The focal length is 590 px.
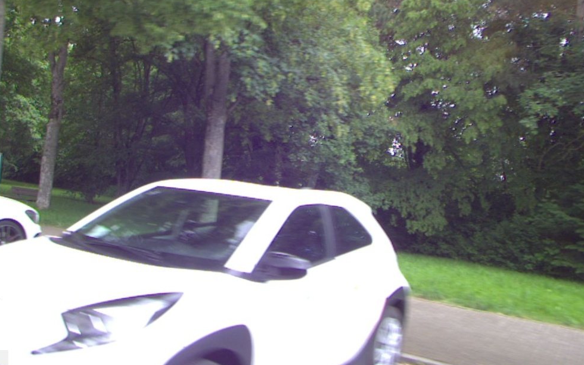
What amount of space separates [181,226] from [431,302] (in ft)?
17.2

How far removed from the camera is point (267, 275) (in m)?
3.28

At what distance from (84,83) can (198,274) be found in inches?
1087

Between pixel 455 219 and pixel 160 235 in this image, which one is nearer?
pixel 160 235

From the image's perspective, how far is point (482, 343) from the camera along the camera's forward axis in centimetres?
647

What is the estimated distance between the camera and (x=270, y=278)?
10.4 ft

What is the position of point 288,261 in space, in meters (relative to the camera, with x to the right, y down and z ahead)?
(-0.03, 0.43, 3.29)

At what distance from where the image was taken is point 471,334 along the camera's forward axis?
6.87 metres

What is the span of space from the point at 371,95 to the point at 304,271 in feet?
35.5

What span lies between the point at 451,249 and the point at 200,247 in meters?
22.1

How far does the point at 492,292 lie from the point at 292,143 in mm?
9841

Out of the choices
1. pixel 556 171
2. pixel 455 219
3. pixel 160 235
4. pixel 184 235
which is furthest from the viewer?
pixel 455 219

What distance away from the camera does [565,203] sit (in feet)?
77.6

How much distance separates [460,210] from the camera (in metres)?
25.5

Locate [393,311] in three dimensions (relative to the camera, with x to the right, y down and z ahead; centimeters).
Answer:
(81, 101, 476)

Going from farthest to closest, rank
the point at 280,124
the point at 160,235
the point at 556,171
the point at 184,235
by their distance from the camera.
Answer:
the point at 556,171 > the point at 280,124 > the point at 184,235 > the point at 160,235

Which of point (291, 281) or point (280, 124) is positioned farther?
point (280, 124)

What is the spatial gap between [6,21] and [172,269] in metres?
3.89

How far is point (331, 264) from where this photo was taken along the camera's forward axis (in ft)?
12.8

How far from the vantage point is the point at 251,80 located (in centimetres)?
1283

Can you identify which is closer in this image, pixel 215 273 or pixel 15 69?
pixel 215 273

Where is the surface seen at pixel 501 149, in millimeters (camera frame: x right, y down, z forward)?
(7662, -1157, 22289)

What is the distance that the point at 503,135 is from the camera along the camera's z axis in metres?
22.3
